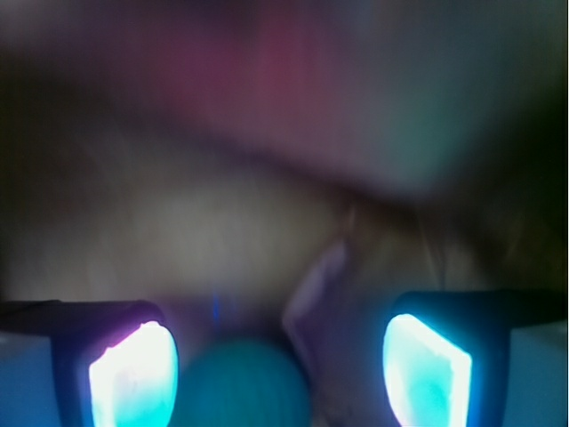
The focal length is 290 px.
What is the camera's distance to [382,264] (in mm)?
95

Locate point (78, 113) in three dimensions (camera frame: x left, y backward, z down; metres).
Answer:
(0.067, -0.097, -0.036)

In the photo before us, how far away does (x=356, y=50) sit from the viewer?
3.88 inches

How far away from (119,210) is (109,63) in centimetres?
5.2

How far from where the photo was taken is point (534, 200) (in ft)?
0.313

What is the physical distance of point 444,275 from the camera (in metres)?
0.095

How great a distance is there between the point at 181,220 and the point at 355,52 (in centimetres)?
8.3

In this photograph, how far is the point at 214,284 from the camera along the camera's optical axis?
99 mm

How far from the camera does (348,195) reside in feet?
0.321

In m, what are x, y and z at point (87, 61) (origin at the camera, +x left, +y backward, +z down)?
(0.065, -0.098, -0.055)

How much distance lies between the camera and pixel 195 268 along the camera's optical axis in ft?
0.325

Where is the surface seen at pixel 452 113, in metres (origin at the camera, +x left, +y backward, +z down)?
(-0.062, -0.097, -0.036)

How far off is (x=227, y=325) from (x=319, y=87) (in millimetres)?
86

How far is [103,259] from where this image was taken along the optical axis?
0.098 m

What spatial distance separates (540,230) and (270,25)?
0.119 m

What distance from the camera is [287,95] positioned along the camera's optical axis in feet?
0.322

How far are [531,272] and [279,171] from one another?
95mm
